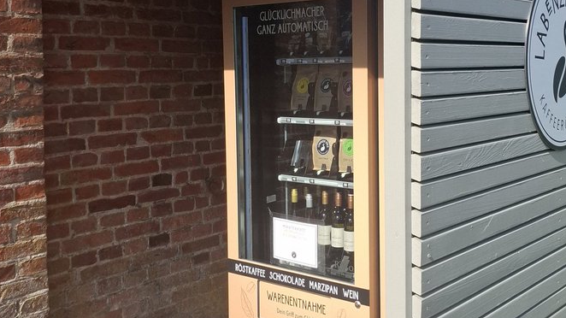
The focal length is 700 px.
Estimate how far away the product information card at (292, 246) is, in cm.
403.1
